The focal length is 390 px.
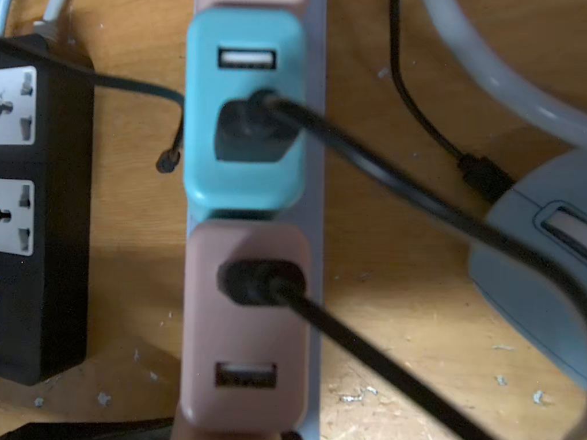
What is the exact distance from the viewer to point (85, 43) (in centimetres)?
18.8

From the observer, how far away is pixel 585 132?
0.12 meters

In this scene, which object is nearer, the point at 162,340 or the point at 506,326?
the point at 506,326

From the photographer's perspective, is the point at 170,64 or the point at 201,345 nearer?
the point at 201,345

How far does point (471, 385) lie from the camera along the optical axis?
0.16 meters

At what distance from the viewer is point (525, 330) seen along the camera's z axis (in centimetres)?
13.3

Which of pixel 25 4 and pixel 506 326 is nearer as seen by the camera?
pixel 506 326

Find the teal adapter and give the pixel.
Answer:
(247, 187)

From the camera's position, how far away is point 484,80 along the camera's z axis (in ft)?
0.39

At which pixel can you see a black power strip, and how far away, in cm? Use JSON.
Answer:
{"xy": [36, 211], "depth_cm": 16.0}

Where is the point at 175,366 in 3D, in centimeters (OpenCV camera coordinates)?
(-5.9, 6.8, 18.1)

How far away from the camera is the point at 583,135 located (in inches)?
4.64

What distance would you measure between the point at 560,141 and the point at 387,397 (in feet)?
0.34

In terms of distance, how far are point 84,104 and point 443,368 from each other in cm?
19.3

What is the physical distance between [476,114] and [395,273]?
0.197ft

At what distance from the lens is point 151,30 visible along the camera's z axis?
18.1 cm

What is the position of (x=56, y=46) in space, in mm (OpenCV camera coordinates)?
(-111, -76, 165)

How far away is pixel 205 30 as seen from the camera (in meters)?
0.08

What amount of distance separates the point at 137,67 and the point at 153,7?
27 mm
